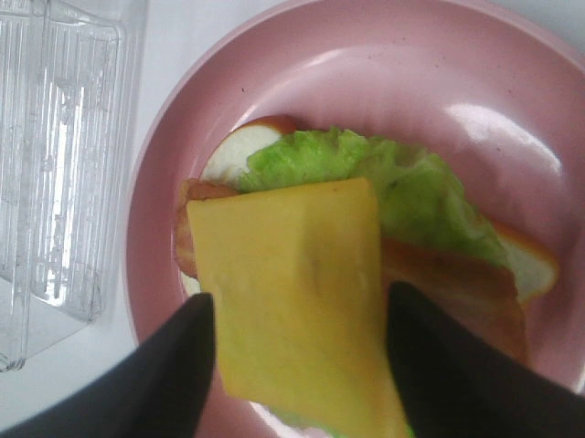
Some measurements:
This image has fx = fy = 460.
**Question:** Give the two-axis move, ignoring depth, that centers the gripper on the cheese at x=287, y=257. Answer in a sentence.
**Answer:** Getting the TCP in line with the cheese at x=287, y=257 takes 0.1cm to the left and 0.7cm up.

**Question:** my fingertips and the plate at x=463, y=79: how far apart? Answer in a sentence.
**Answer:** The plate at x=463, y=79 is located 9.5cm from the end effector's fingertips.

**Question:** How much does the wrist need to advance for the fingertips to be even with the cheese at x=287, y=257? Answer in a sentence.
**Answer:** Counting only the direction the gripper points, the cheese at x=287, y=257 is ahead of the jaw tips by 2.3cm.

